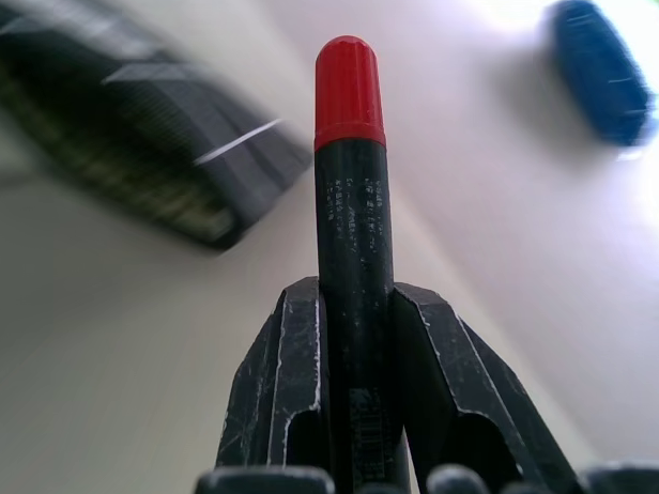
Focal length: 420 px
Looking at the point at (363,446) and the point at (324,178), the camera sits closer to the point at (363,446).
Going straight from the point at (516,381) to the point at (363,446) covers 3.0cm.
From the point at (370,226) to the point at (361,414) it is 3.8cm.
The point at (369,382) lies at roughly 7.9cm from the camera.
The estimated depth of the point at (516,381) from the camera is 6.4cm.
